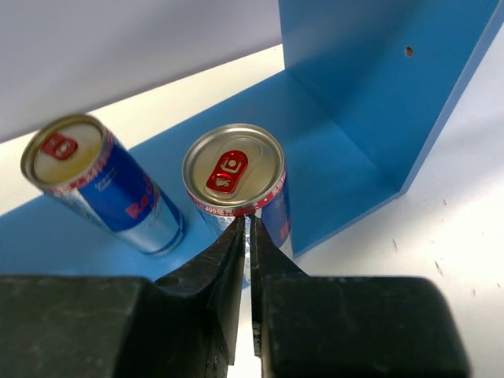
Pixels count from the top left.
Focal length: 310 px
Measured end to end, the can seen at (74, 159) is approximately 13.8 cm.
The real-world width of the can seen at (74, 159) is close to 4.9 cm.
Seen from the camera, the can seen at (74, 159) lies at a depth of 17.5 cm.
